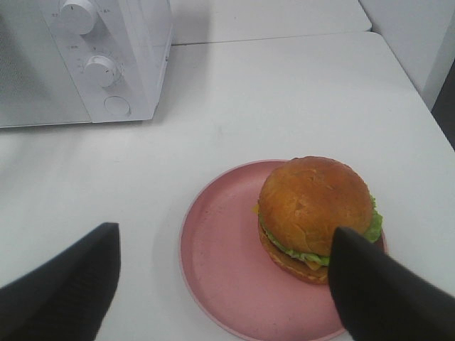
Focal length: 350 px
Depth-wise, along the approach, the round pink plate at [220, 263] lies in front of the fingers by 21 cm.
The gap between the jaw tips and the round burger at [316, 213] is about 20 cm.
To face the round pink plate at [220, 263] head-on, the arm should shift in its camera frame down.
